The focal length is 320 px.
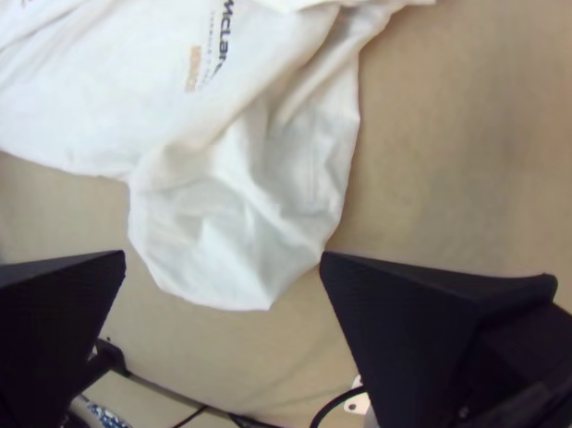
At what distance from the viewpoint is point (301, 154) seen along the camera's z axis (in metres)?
0.209

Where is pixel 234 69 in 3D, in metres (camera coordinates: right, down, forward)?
(-0.030, -0.091, 0.183)

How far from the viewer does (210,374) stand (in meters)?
0.301

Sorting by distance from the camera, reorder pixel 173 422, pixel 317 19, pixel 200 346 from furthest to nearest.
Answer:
pixel 173 422, pixel 200 346, pixel 317 19

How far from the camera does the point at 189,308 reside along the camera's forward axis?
0.936 feet

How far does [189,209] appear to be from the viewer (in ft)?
0.654

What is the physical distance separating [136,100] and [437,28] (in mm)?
240

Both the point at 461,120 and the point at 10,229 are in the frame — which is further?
the point at 10,229

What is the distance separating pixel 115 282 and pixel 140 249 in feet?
0.380

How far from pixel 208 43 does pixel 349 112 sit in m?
0.111

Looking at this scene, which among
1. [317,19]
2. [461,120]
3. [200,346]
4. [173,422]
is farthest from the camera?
[173,422]

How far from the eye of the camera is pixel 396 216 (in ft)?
0.717

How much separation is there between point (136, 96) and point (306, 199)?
160mm

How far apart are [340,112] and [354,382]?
231 millimetres

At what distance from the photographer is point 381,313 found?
78mm

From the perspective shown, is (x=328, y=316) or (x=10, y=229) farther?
(x=10, y=229)

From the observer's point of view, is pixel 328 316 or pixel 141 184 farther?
pixel 328 316

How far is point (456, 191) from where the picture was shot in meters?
0.203

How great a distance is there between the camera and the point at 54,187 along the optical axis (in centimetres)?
30.0

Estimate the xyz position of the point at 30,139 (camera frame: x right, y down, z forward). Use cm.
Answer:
(-29.5, -8.2, 27.5)

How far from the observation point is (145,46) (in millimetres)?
212

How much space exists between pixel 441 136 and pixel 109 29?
285mm

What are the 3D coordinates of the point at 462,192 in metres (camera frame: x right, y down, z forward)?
(0.128, -0.012, 0.202)
